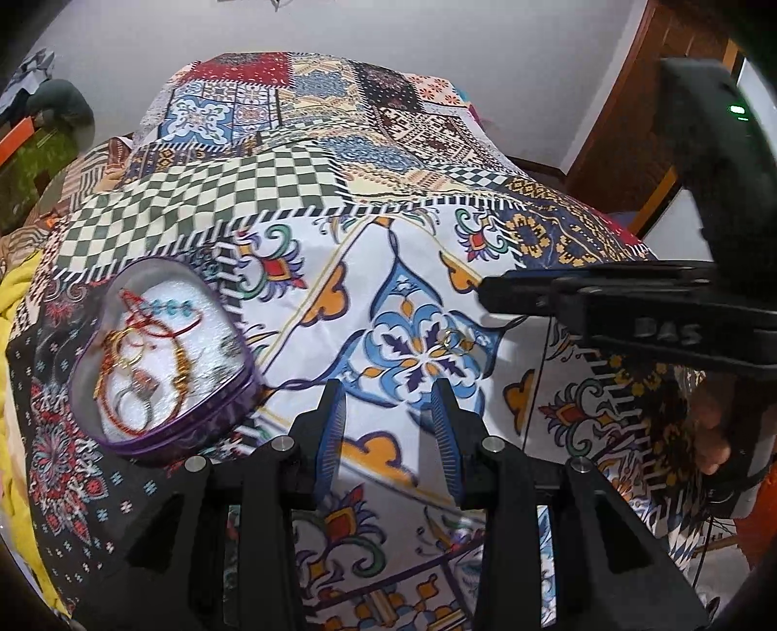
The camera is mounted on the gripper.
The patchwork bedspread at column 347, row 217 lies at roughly 17.9 centimeters from the camera.
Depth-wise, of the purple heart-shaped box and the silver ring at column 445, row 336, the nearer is the purple heart-shaped box.
